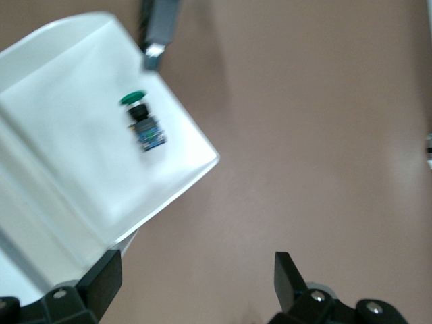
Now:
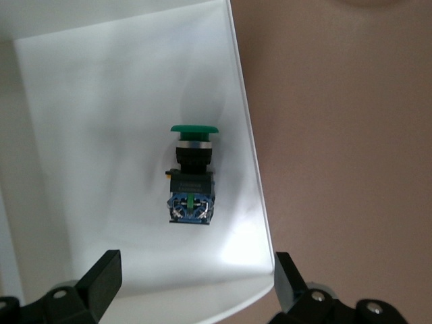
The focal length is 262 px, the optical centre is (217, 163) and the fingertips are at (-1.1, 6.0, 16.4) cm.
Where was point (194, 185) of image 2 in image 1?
[146, 125]
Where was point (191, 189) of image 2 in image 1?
[146, 128]
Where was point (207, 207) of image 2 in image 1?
[161, 133]
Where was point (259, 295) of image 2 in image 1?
[207, 169]
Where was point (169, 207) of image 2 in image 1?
[140, 143]
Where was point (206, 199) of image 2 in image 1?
[158, 129]
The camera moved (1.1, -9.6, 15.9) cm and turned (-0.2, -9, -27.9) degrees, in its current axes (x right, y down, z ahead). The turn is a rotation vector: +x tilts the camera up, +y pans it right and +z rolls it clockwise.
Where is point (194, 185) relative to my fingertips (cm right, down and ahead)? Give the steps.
In image 1: (146, 125)
Lens distortion: small
Without the rotation = (146, 125) rotated by (0.2, 9, 27.9) degrees = (212, 107)
Parallax in y = 107 - 185 = -78 px
Pixels from centre = 107 - 163 = -56 px
Depth = (focal length * move down - pixels from centre * move ahead) / parallax = (262 * (-9.6) - (-56) * 15.9) / (-78) = (-2515.2 - (-890.4)) / (-78) = -1624.8 / (-78) = 20.8 cm
Right of the camera = (x - centre x) * depth / focal length = (194 - 217) * 20.8 / 262 = -1.8 cm
Down from the camera = (y - centre y) * depth / focal length = (185 - 163) * 20.8 / 262 = 1.7 cm
From the fingertips = (right, down, depth) - fingertips = (-1.8, 1.7, 20.8) - (-1.1, 6.0, 16.4) = (-0.7, -4.3, 4.4) cm
Would the fingertips close on that exact spot? no
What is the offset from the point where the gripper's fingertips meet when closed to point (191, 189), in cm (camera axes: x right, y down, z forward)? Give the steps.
In image 1: (146, 128)
Lens distortion: small
Without the rotation = (146, 128) rotated by (0.2, 9, 27.9) degrees = (211, 109)
Parallax in y = 109 - 189 = -80 px
Pixels from centre = 109 - 163 = -54 px
Depth = (focal length * move down - pixels from centre * move ahead) / parallax = (262 * (-9.6) - (-54) * 15.9) / (-80) = (-2515.2 - (-858.6)) / (-80) = -1656.6 / (-80) = 20.7 cm
Right of the camera = (x - centre x) * depth / focal length = (191 - 217) * 20.7 / 262 = -2.1 cm
Down from the camera = (y - centre y) * depth / focal length = (189 - 163) * 20.7 / 262 = 2.1 cm
From the fingertips = (right, down, depth) - fingertips = (-2.1, 2.1, 20.7) - (-1.1, 6.0, 16.4) = (-1.0, -3.9, 4.3) cm
Would the fingertips close on that exact spot? no
